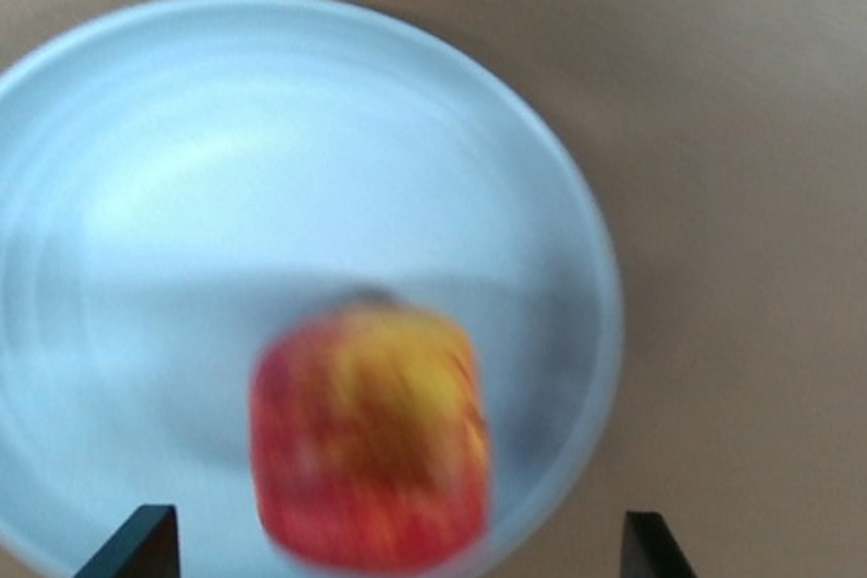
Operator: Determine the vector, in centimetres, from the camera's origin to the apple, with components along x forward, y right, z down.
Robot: (22.1, -2.3, 5.1)
